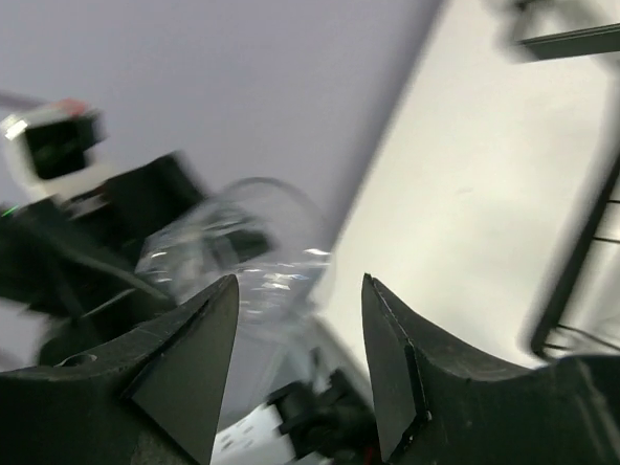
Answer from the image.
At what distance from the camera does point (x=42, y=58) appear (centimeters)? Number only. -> 53.0
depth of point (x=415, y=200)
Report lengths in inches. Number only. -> 24.7
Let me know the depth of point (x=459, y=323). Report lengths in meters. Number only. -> 0.512
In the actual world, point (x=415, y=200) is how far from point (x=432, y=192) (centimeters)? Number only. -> 3.2
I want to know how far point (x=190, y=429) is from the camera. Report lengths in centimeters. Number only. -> 9.4
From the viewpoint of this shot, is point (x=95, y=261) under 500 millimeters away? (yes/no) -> yes
